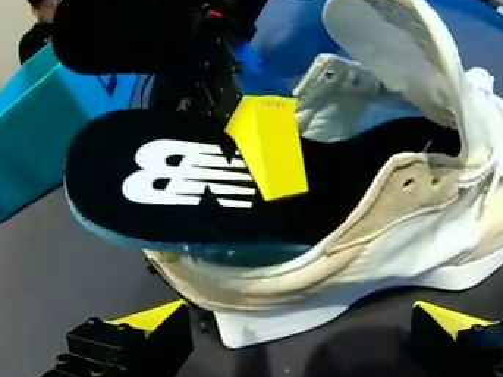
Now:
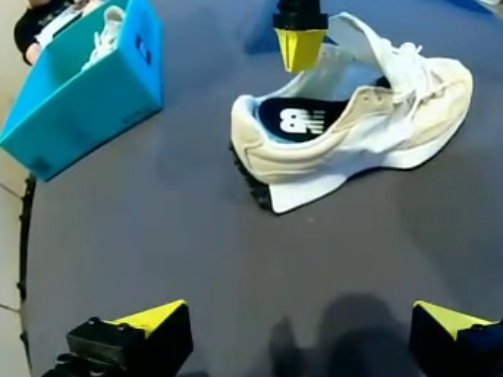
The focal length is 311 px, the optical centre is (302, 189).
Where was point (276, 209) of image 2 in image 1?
[228, 342]
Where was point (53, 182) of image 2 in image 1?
[4, 225]
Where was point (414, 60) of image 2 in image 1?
[490, 102]
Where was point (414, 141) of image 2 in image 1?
[480, 250]
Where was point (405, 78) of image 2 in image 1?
[485, 136]
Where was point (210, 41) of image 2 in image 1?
hidden
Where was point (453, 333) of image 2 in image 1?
on the gripper
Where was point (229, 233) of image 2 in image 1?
hidden
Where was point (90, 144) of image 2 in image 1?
[38, 188]
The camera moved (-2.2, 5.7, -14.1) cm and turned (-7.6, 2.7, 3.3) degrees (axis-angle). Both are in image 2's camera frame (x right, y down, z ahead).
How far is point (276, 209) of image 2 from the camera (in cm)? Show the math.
Same point in image 1: (228, 342)
Lens distortion: too large to triangulate
Depth ≈ 32.3 cm
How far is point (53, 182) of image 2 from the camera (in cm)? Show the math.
Same point in image 1: (4, 225)
Lens distortion: too large to triangulate
Depth ≈ 45.0 cm
